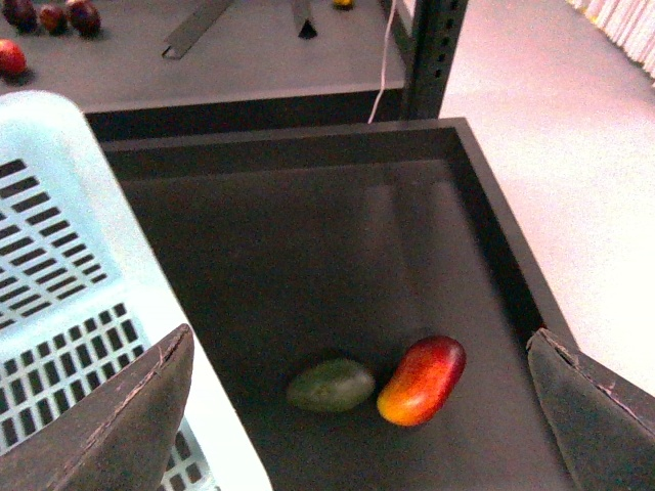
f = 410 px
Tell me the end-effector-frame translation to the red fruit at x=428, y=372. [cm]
right by 10.2, down by 27.3, forward by 24.6

